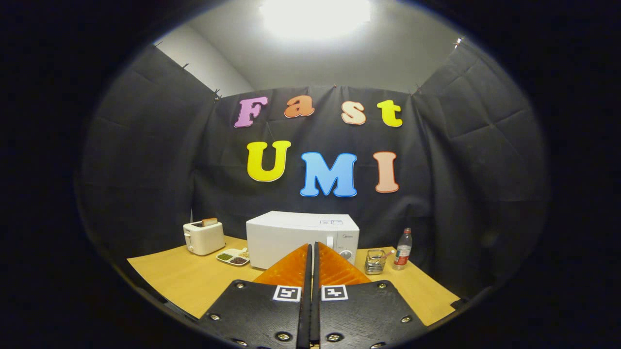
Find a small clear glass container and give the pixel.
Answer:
(375, 261)

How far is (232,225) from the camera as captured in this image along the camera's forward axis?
0.891 m

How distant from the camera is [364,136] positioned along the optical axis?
0.946 metres

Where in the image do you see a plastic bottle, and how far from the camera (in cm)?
(402,249), 47.4 cm

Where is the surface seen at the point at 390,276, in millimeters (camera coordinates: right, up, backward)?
(270, -397, -429)

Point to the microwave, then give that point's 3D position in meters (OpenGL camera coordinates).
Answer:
(302, 237), at (-0.043, -0.205, -0.467)

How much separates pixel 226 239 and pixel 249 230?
1.597 ft

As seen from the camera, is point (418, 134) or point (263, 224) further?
point (418, 134)

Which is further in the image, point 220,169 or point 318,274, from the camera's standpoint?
point 220,169

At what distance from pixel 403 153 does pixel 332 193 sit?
543 millimetres

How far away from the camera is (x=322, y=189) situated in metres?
0.900

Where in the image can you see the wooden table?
(179,281)

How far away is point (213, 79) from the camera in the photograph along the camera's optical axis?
52.33 inches

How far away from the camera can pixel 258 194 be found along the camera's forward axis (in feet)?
3.036

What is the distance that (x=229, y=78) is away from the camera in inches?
64.77

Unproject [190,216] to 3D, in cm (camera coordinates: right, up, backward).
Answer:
(-90.6, -29.7, -86.4)

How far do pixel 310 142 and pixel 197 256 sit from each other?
37.73 inches

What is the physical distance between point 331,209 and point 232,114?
1.095 m

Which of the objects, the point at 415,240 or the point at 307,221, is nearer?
the point at 307,221

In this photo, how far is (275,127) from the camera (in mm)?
1009

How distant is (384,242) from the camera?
80.0cm
